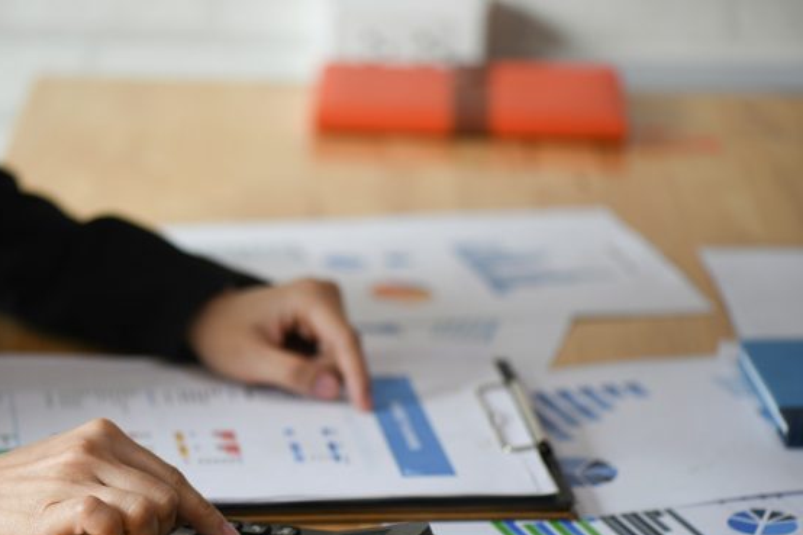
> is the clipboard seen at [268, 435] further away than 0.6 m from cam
yes
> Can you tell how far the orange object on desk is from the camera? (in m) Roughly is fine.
1.7 m
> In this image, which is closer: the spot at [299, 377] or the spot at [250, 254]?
the spot at [299, 377]
